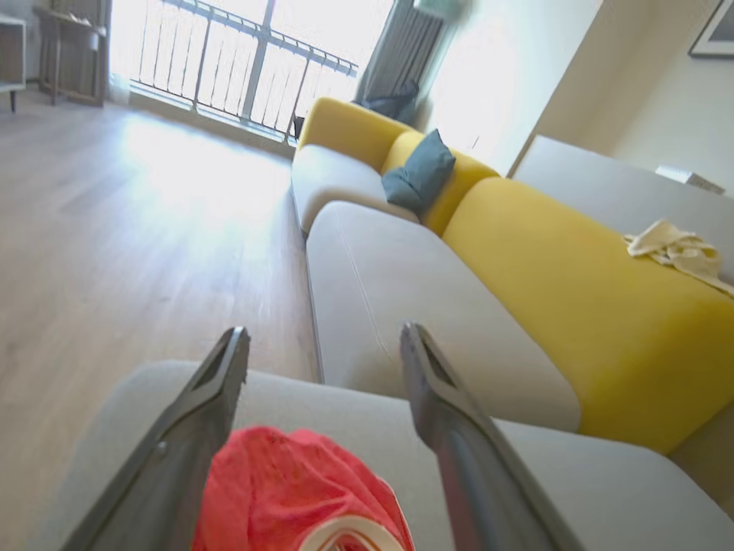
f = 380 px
What distance is point <300, 50> from the camera at, in feet? -> It's about 10.6 ft away.
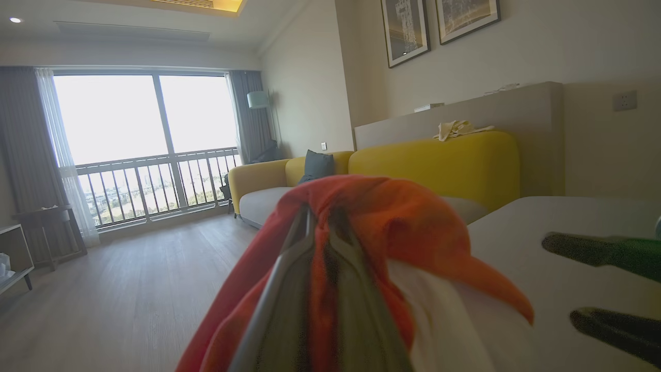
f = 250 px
What distance is point <184, 277> from the camera at, in feet? -> It's about 5.4 ft away.
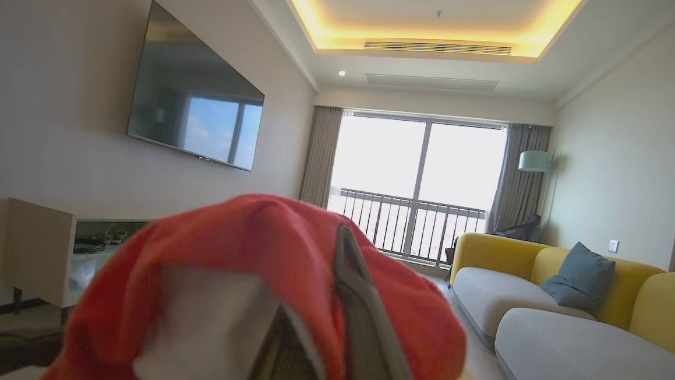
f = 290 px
What distance is point <545, 343> from the camera at, in feet? -> It's about 3.5 ft away.
